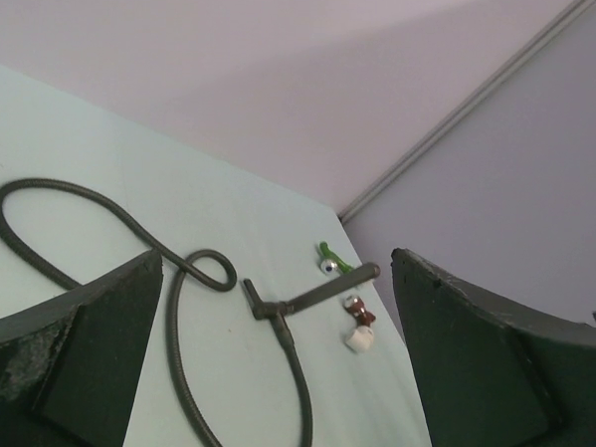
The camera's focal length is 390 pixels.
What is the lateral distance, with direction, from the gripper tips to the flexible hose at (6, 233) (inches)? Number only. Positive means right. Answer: -12.2
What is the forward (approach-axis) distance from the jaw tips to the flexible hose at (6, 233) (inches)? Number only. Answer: 7.1
